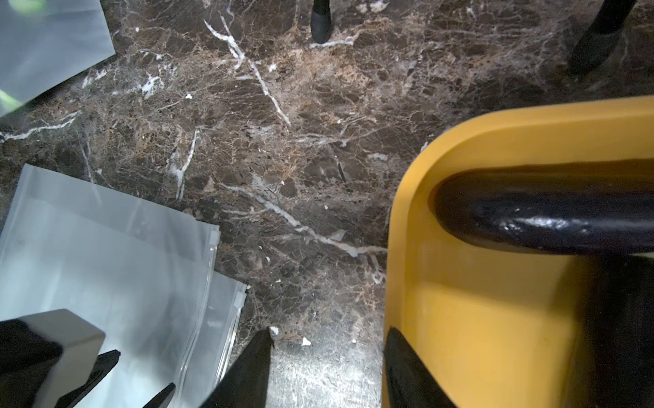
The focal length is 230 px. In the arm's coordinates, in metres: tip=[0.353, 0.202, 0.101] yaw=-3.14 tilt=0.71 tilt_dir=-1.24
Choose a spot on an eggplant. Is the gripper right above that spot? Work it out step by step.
Eggplant: pixel (549, 216)
Where the gripper would land: (354, 303)
Error right in the image: about 0.104 m
Error up in the image: about 0.051 m
Image right, in the arm's axes = (cos(yaw), sin(yaw)) = (cos(-3.14), sin(-3.14)) = (-1.000, -0.002)
Image up, in the arm's axes = (-sin(yaw), cos(yaw)) = (0.002, -1.000)
Move = error right * image right + error up * image up = 0.104 * (-1.000, -0.002) + 0.051 * (0.002, -1.000) = (-0.104, -0.051) m
Target = tip + move = (0.353, 0.202) + (-0.104, -0.051) = (0.249, 0.151) m
Length of the move = sqrt((-0.104)^2 + (-0.051)^2) = 0.116 m
Lined up (within 0.02 m)? 0.116 >= 0.02, so no
